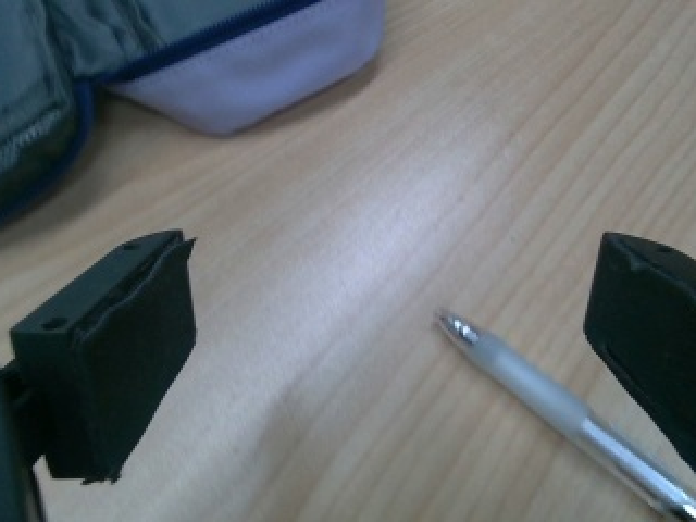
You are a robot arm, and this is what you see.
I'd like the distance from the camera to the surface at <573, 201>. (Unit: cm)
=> About 18.2 centimetres from the camera.
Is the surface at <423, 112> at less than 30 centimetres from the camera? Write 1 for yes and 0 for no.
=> 1
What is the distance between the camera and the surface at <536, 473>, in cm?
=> Depth: 14.2 centimetres.
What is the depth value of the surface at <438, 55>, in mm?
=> It's 217 millimetres away.
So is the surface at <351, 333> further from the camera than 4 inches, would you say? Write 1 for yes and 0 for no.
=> 1
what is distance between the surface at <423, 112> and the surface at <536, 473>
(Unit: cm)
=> They're about 14.5 centimetres apart.
